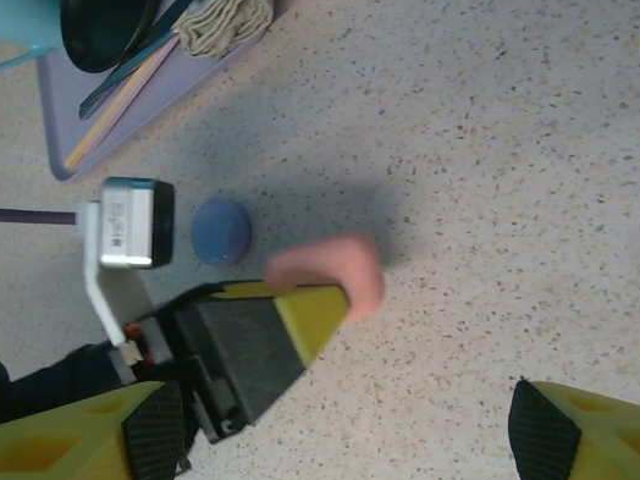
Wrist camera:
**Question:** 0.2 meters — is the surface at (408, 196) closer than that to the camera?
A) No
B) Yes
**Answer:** A

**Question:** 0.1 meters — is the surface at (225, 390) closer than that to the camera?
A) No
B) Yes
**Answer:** A

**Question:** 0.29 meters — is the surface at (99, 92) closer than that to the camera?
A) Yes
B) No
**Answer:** B

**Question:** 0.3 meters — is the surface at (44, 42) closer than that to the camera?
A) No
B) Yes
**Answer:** A

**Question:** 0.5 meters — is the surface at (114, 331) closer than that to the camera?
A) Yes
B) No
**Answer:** A

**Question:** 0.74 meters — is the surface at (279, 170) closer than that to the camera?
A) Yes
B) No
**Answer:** A

